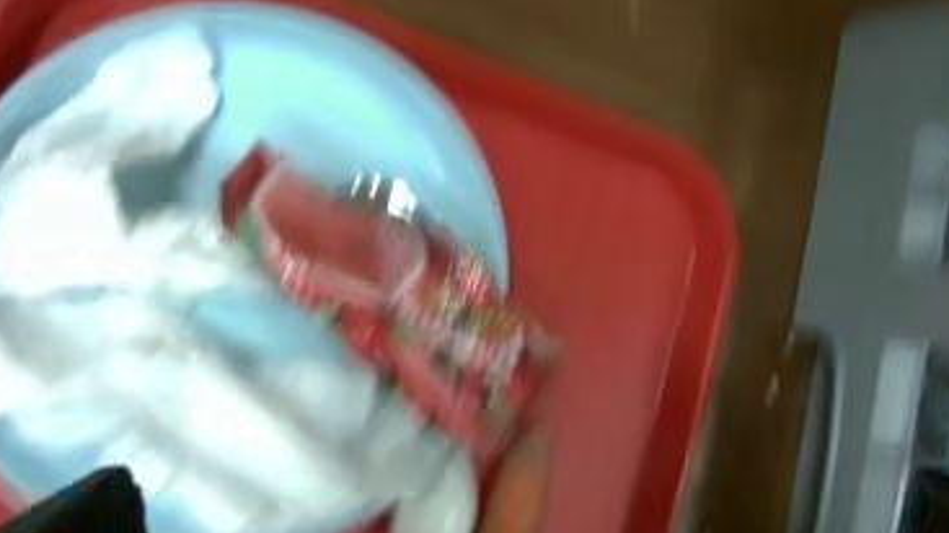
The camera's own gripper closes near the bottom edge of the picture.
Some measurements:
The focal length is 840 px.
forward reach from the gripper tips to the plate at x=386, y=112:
8.8in
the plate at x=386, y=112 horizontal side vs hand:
left
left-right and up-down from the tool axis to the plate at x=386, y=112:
2.0in left, 1.2in down
